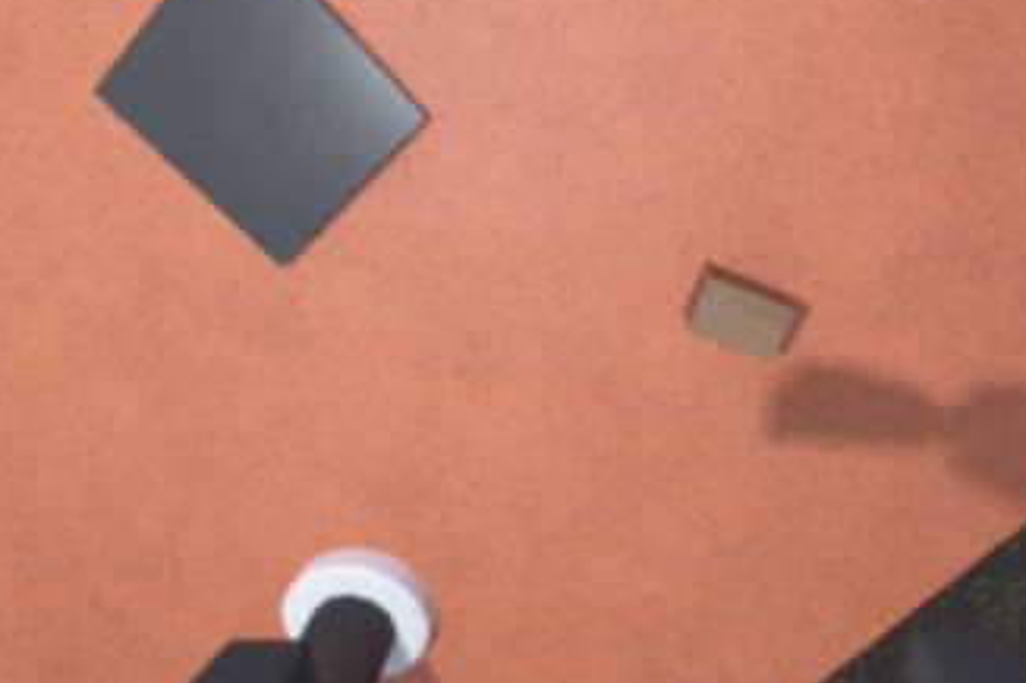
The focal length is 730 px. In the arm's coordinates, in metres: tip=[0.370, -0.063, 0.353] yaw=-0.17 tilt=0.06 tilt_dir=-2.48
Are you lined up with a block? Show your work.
Block: pixel (738, 313)
Spot straight below the gripper: (633, 207)
Offset right in the image ≈ 0.050 m
Offset up in the image ≈ -0.042 m
Image right, in the arm's axes = (cos(yaw), sin(yaw)) = (cos(-0.17), sin(-0.17)) = (0.986, -0.169)
Image up, in the arm's axes = (-sin(yaw), cos(yaw)) = (0.169, 0.986)
Move = offset right × image right + offset up × image up = 0.050 × (0.986, -0.169) + (-0.042) × (0.169, 0.986) = (0.042, -0.050) m
New position = tip + move = (0.370, -0.063) + (0.042, -0.050) = (0.412, -0.113) m
Length of the move = √(0.042² + (-0.050)²) = 0.065 m
Lined up (within 0.02 m)? 0.065 ≥ 0.02, so no
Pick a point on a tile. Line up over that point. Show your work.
Tile: pixel (259, 92)
Spot straight below the gripper: (633, 207)
Offset right in the image ≈ -0.168 m
Offset up in the image ≈ 0.052 m
Image right, in the arm's axes = (cos(yaw), sin(yaw)) = (cos(-0.17), sin(-0.17)) = (0.986, -0.169)
Image up, in the arm's axes = (-sin(yaw), cos(yaw)) = (0.169, 0.986)
Move = offset right × image right + offset up × image up = -0.168 × (0.986, -0.169) + 0.052 × (0.169, 0.986) = (-0.157, 0.080) m
New position = tip + move = (0.370, -0.063) + (-0.157, 0.080) = (0.213, 0.017) m
Length of the move = √((-0.157)² + 0.080²) = 0.176 m
Lined up before moving (within 0.02 m)? 0.176 ≥ 0.02, so no
